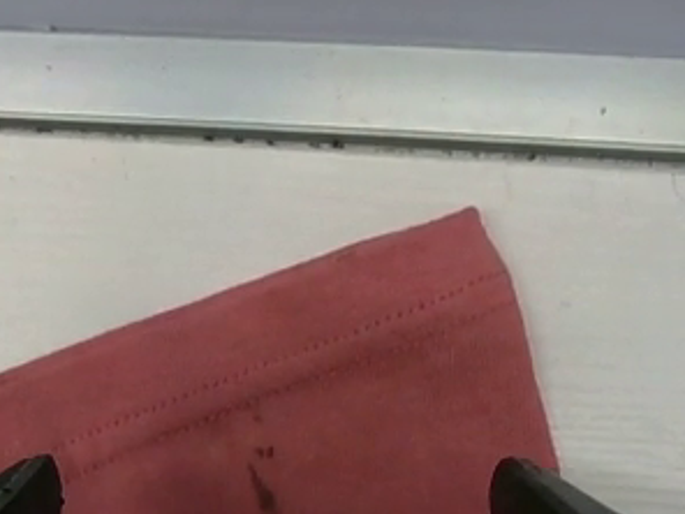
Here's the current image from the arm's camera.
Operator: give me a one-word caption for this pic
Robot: Cloth
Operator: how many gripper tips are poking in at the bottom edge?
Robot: There are two, one at each bottom corner area.
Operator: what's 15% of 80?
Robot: It's 12
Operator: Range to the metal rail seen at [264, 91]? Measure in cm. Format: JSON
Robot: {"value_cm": 19.2}
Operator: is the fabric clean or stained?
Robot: It's stained, with a few dark marks near the bottom.
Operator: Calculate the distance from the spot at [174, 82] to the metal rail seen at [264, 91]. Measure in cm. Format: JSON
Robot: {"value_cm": 1.9}
